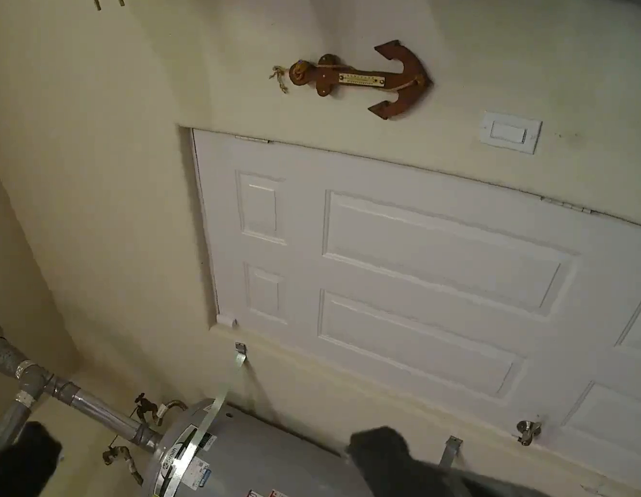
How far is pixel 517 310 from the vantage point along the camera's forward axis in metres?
1.277

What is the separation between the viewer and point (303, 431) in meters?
1.956

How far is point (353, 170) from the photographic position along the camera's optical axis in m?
1.248

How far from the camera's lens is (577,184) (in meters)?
1.020

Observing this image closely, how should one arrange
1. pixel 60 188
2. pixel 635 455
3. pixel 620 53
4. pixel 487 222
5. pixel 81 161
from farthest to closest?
pixel 60 188, pixel 81 161, pixel 635 455, pixel 487 222, pixel 620 53

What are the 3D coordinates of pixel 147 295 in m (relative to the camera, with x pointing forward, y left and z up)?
(1.921, 0.717, -0.179)

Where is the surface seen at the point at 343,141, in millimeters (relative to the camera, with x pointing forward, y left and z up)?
(1192, -59, 256)

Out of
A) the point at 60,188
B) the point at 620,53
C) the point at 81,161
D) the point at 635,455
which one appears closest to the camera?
the point at 620,53

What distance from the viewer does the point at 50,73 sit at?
4.803 ft

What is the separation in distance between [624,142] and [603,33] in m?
0.208

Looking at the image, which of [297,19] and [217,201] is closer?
[297,19]

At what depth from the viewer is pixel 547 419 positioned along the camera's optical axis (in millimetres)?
1412

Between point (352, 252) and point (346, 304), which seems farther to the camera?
point (346, 304)

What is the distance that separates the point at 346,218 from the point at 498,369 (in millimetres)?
615

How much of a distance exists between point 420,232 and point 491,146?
29.2 cm

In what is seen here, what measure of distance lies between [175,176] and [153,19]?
461mm

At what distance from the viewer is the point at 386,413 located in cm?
166.3

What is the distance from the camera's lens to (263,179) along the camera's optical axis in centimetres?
138.6

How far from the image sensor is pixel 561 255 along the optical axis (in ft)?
3.763

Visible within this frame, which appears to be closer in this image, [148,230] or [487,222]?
[487,222]

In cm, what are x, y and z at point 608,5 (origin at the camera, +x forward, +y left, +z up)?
(82.5, -50.4, 42.3)

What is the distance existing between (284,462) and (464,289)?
0.934m

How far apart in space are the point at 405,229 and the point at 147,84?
826 mm
